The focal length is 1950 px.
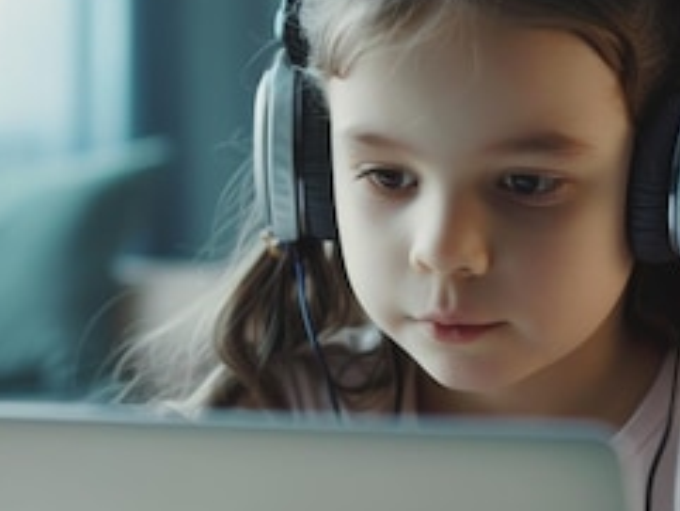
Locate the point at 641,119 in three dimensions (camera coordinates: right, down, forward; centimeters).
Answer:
(13, -6, 84)

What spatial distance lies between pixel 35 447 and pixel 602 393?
370 mm

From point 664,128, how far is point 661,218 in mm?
38

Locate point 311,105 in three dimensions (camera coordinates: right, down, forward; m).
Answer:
(-0.01, -0.07, 0.88)

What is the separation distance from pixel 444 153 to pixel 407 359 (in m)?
0.20

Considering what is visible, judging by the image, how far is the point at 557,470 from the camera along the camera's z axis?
586 mm

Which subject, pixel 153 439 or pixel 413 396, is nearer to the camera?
pixel 153 439

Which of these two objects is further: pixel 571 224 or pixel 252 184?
pixel 252 184

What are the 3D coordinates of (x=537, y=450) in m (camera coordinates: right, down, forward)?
(0.06, 0.06, 0.58)

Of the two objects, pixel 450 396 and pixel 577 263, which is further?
pixel 450 396

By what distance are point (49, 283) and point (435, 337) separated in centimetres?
184

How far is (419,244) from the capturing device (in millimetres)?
791

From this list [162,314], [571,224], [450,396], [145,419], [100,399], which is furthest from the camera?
[162,314]

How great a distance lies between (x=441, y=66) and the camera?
79 centimetres

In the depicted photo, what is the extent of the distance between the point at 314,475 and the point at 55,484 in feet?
0.30

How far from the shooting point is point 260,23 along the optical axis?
395cm

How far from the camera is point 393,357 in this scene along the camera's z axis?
0.96 meters

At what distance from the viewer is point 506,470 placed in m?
0.59

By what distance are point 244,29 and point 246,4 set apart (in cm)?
6

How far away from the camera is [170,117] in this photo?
388 cm

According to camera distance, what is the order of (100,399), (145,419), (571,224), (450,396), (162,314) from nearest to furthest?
(145,419) → (571,224) → (450,396) → (100,399) → (162,314)

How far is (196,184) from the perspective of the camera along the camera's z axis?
12.9 feet

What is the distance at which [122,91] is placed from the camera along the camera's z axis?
3866 millimetres
